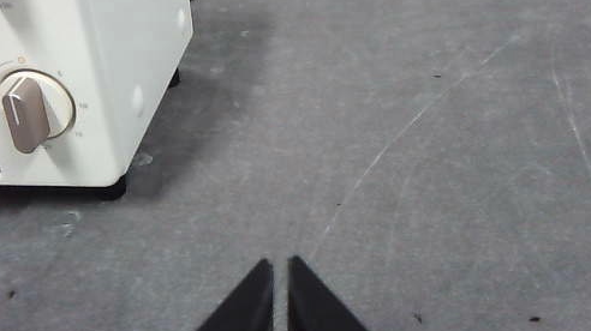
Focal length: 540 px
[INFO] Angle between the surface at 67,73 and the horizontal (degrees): 88
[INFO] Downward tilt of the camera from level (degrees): 36
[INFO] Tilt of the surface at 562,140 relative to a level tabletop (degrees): 0
